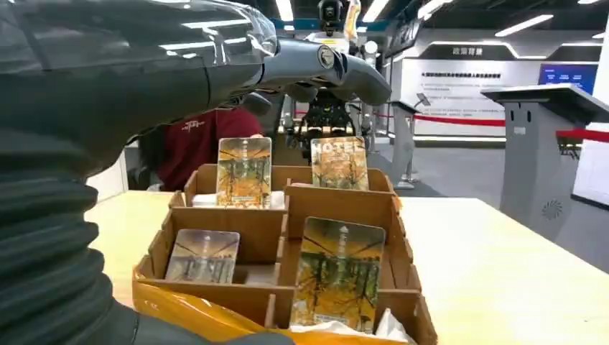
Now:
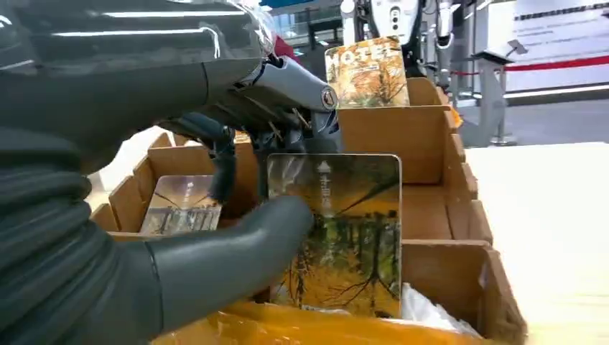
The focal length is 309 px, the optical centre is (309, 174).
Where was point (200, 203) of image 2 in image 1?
[218, 253]
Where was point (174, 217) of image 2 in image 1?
[196, 264]
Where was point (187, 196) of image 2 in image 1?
[206, 248]
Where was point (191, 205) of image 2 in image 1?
[210, 255]
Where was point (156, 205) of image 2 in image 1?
[178, 254]
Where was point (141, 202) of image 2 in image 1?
[166, 251]
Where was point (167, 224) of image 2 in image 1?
[190, 270]
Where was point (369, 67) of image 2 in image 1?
[342, 157]
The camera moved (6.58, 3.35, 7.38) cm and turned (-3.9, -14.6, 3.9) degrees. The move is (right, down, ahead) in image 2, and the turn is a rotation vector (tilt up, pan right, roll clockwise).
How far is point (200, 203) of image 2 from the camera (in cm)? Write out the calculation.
Same point in image 1: (218, 253)
Lens distortion: small
Without the rotation = (218, 253) rotated by (3.9, 14.6, -3.9) degrees = (304, 231)
Disparity in x = 304 - 200 = 104 px
Pixels from centre = 304 - 309 = -5 px
Depth = (focal length * move right - pixels from centre * move ahead) / disparity = (309 * 6.58 - (-5) * 7.38) / 104 = (2033.22 - (-36.9)) / 104 = 2070.12 / 104 = 19.9 cm
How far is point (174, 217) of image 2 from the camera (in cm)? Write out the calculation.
Same point in image 1: (196, 264)
Lens distortion: small
Without the rotation = (196, 264) rotated by (3.9, 14.6, -3.9) degrees = (286, 242)
Disparity in x = 286 - 174 = 112 px
Pixels from centre = 286 - 309 = -23 px
Depth = (focal length * move right - pixels from centre * move ahead) / disparity = (309 * 6.58 - (-23) * 7.38) / 112 = (2033.22 - (-169.74)) / 112 = 2202.96 / 112 = 19.7 cm
